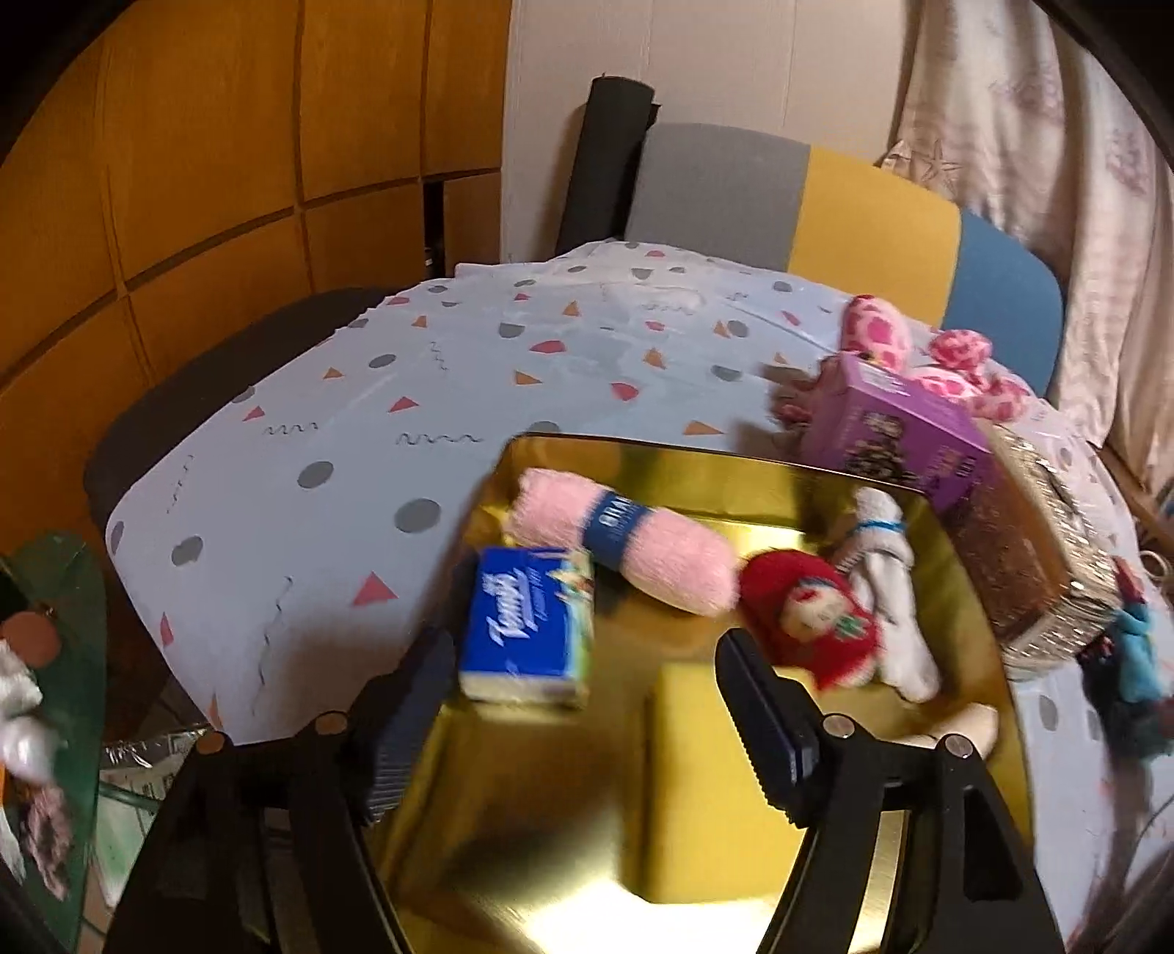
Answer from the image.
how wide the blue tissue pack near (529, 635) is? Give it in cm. 5.4cm
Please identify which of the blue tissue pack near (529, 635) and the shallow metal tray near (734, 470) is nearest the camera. the blue tissue pack
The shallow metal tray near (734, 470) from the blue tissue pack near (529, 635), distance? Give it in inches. 6.0in
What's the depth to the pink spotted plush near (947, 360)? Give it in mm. 302mm
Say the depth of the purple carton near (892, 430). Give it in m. 0.225m
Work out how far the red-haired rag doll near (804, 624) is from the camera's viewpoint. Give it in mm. 186mm
